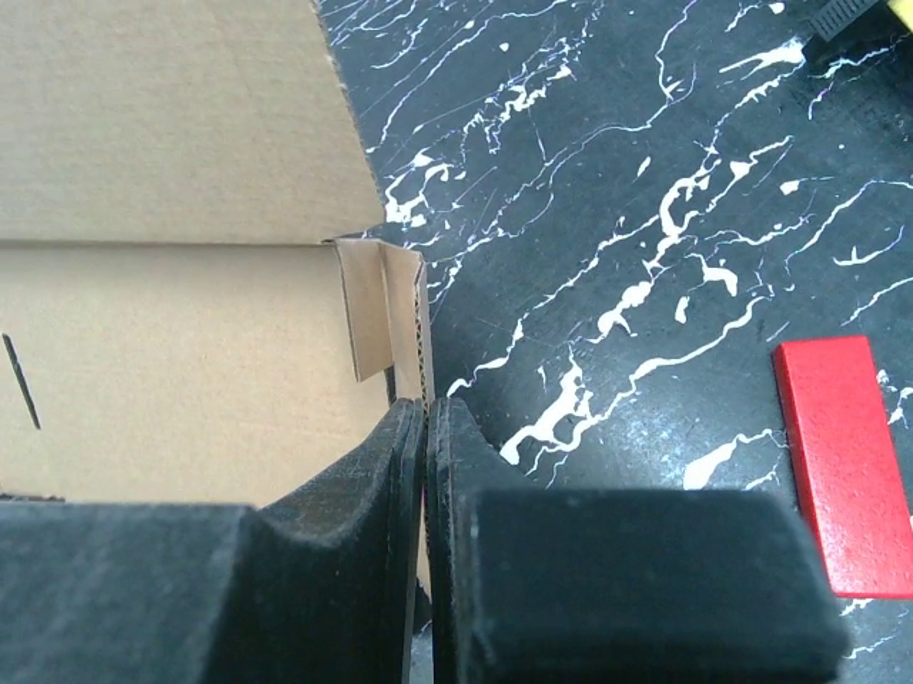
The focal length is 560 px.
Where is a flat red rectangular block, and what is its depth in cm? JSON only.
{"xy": [845, 456], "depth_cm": 18.8}
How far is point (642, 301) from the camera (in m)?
0.235
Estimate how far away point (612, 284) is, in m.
0.241
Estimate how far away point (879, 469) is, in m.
0.184
